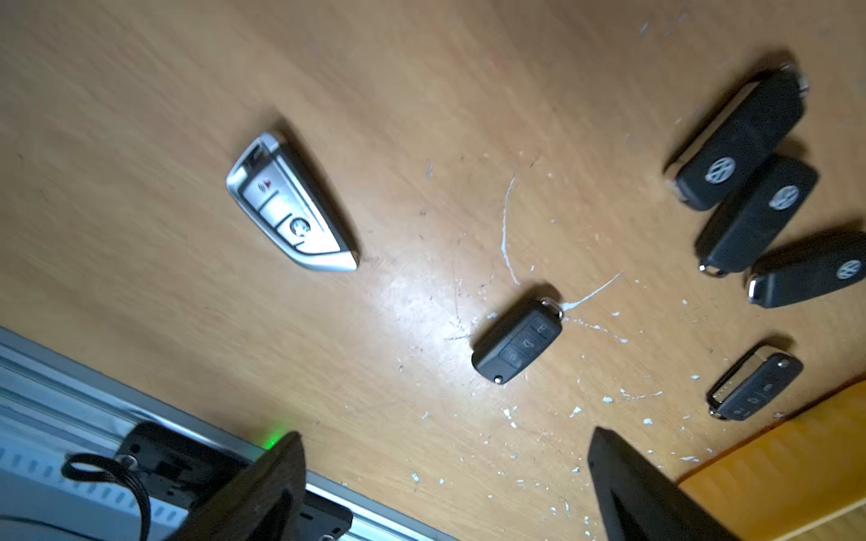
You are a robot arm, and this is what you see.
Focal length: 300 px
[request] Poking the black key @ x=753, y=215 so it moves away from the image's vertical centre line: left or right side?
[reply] left
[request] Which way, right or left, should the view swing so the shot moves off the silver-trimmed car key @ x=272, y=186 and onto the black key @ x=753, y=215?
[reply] right
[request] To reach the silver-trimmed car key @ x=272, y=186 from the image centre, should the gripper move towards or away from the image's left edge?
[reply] towards
